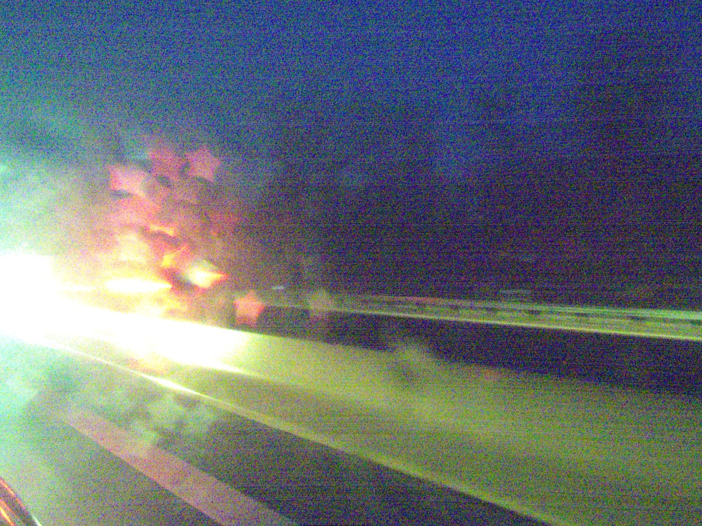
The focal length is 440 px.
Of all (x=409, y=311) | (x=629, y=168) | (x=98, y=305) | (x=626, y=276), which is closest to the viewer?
(x=409, y=311)

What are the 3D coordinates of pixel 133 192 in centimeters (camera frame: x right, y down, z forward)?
(-186, -59, 368)

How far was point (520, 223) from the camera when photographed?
40.8 metres

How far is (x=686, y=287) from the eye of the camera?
35.1m

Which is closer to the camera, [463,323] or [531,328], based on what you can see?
[531,328]

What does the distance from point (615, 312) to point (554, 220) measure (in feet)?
31.7

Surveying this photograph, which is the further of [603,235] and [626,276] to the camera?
[626,276]

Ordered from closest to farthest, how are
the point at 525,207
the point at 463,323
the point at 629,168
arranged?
the point at 463,323
the point at 629,168
the point at 525,207

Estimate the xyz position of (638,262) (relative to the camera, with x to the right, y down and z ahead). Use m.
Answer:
(15.88, -0.01, 24.75)

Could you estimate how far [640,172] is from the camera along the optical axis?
22824mm

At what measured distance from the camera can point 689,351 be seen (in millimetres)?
3417

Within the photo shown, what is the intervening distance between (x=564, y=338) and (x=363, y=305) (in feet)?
8.49

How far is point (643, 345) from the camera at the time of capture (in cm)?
374

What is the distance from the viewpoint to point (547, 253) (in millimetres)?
38560

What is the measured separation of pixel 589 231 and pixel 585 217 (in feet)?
2.87

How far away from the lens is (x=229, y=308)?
7807mm

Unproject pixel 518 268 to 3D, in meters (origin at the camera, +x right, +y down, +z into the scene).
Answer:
(14.96, 0.49, 39.63)

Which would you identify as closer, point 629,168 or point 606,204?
point 629,168

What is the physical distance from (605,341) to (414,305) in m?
2.07

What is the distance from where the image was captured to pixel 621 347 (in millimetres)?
3721

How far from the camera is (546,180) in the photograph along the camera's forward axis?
2543 cm

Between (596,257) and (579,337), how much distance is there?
83.2 feet

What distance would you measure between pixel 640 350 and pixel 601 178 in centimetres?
2506
